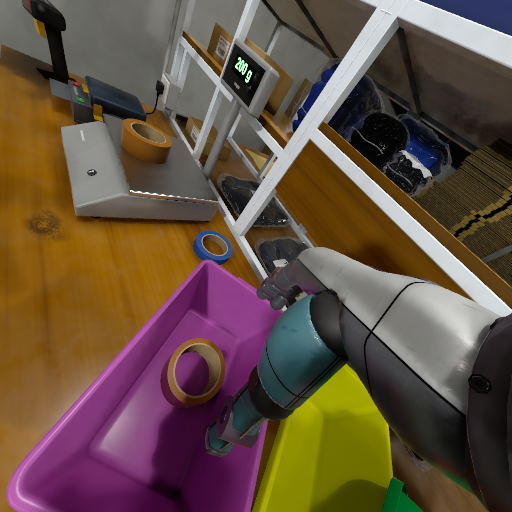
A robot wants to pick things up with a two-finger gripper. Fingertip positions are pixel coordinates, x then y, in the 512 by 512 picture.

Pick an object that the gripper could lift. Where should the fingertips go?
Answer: [[150, 385], [183, 377]]

